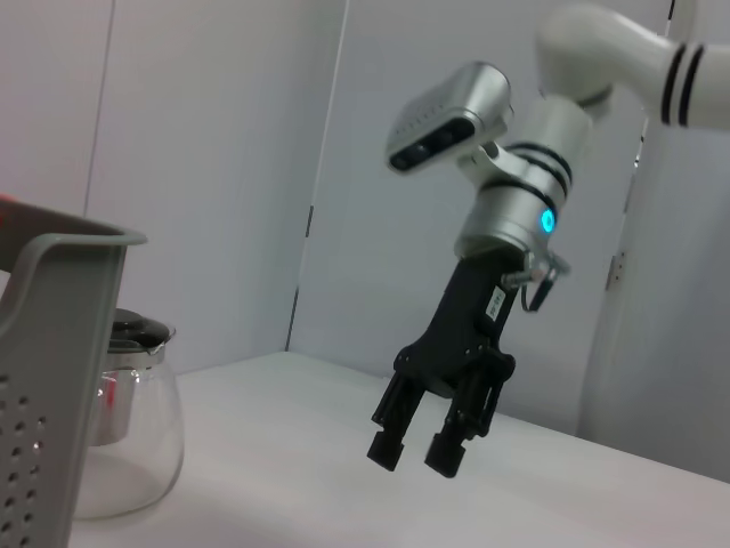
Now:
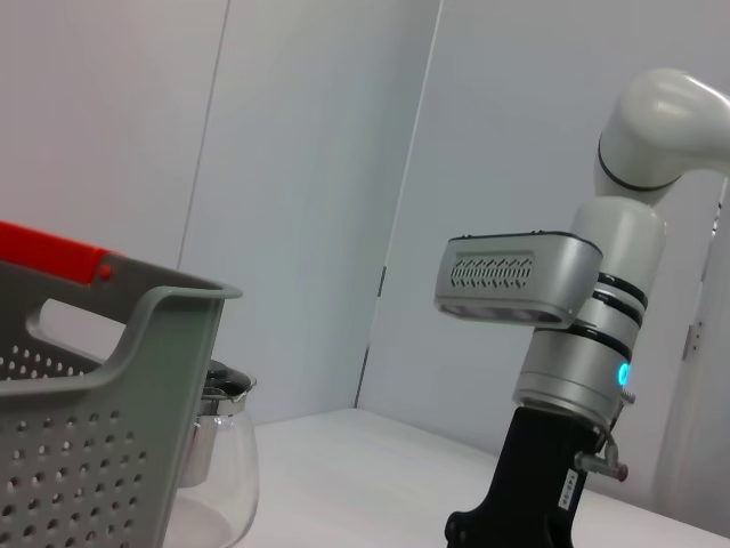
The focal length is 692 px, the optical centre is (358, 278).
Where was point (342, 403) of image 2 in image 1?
[273, 347]
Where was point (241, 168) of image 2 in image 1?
[151, 102]
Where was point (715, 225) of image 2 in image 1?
[638, 157]
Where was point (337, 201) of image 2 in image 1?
[258, 138]
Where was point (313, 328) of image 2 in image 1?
[239, 272]
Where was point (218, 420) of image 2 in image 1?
[135, 374]
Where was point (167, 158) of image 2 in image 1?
[65, 90]
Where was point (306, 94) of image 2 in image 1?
[219, 20]
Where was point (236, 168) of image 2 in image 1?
[145, 102]
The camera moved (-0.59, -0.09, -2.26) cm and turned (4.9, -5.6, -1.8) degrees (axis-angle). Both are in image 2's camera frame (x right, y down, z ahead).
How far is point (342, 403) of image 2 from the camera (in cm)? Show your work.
Same point in image 1: (273, 347)
Lens distortion: small
With the camera's turn undone = (273, 347) rotated by (-4.9, 5.6, 1.8) degrees = (337, 405)
Shift in x = 337 − 342 = -5 px, too small to triangulate
Depth ≈ 97.2 cm
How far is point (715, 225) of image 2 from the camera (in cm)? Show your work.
Same point in image 1: (638, 157)
Lens distortion: small
With the camera's turn undone = (638, 157) rotated by (-4.9, 5.6, 1.8) degrees = (720, 223)
Shift in x = 720 − 715 = 5 px, too small to triangulate
Depth ≈ 83.8 cm
